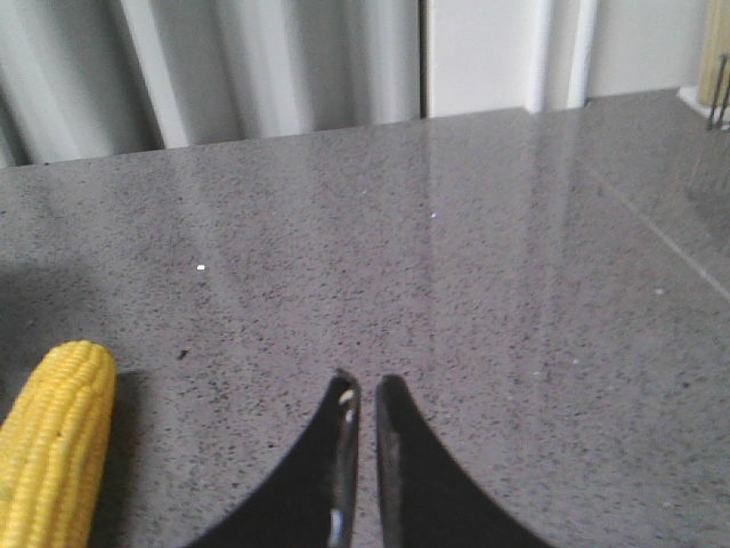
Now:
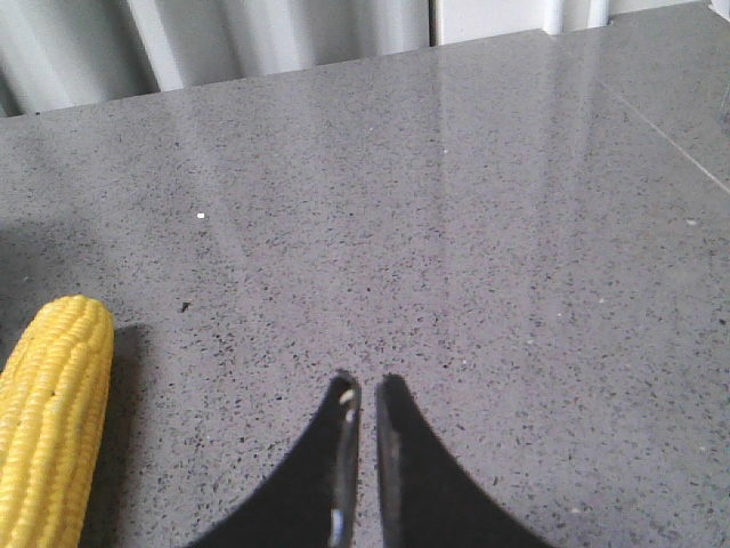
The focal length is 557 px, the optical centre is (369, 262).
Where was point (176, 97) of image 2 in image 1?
[180, 154]
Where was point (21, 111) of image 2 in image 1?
[30, 160]
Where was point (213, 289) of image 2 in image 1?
[211, 338]
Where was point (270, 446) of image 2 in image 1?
hidden
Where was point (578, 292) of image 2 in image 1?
[554, 353]
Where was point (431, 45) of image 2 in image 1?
[422, 117]
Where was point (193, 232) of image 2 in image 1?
[193, 283]
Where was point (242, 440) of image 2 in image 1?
[235, 485]
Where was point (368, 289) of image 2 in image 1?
[358, 343]
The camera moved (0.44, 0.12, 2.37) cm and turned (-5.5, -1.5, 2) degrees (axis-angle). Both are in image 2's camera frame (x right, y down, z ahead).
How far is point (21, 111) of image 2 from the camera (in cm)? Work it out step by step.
Same point in image 1: (30, 160)
Lens distortion: small
Without the rotation = (30, 160) rotated by (5.5, 1.5, -2) degrees = (38, 118)
Disparity in x = 38 − 21 = 17 px
Pixels from centre = 38 − 369 = -331 px
Depth = (focal length × move right − pixels from centre × move ahead) ÷ disparity = (557 × 0.44 − (-331) × 2.37) ÷ 17 = (245.08 − (-784.47)) ÷ 17 = 1029.55 ÷ 17 = 60.6 cm
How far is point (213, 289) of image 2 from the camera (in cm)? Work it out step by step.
Same point in image 1: (211, 338)
Lens distortion: small
Without the rotation = (211, 338) rotated by (5.5, 1.5, -2) degrees = (230, 289)
Disparity in x = 230 − 213 = 17 px
Pixels from centre = 230 − 369 = -139 px
Depth = (focal length × move right − pixels from centre × move ahead) ÷ disparity = (557 × 0.44 − (-139) × 2.37) ÷ 17 = (245.08 − (-329.43)) ÷ 17 = 574.51 ÷ 17 = 33.8 cm
